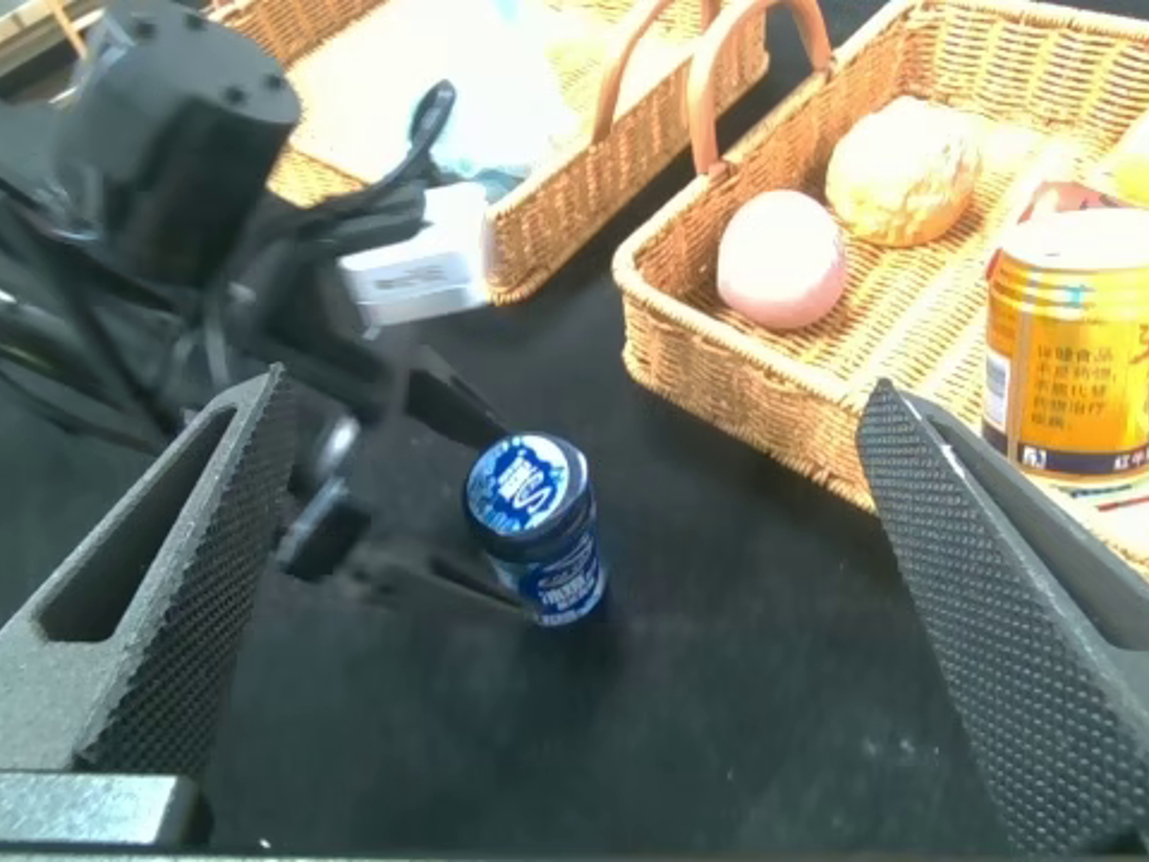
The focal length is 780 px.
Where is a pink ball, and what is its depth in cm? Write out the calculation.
Position in the image: (781, 274)
Edges: (782, 192), (782, 329)
Size in the image = 329 - 192 = 137 px
Physical size ~ 6.8 cm
Depth = focal length * physical size / size in the image = 780 * 6.8 / 137 = 38.7 cm
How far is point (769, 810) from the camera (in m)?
0.286
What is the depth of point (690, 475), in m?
0.377
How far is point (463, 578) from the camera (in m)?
0.288
